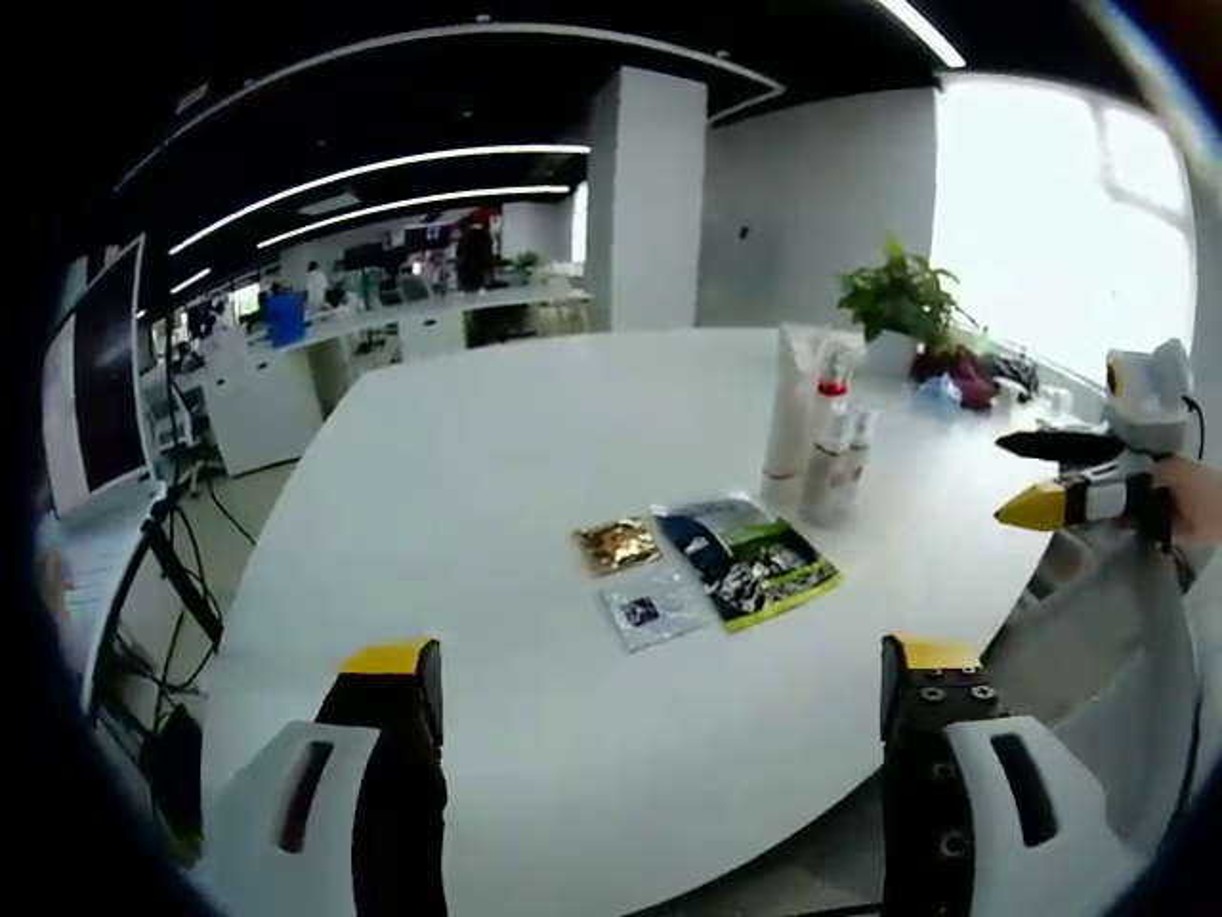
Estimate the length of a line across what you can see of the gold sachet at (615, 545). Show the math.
Actual size ≈ 6.3 cm
Edge pixels: (585, 555), (650, 534)
Apparent size = √((650 − 585)² + (555 − 534)²) = 68 px
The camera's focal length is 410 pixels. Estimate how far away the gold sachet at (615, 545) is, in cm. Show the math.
Depth = focal length × actual size ÷ apparent size = 410 × 6.3 ÷ 68 = 38.0 cm
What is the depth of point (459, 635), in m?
0.255
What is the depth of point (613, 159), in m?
2.124
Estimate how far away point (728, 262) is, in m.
3.103
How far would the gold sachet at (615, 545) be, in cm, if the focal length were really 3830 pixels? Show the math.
Depth = focal length × actual size ÷ apparent size = 3830 × 6.3 ÷ 68 = 354.8 cm
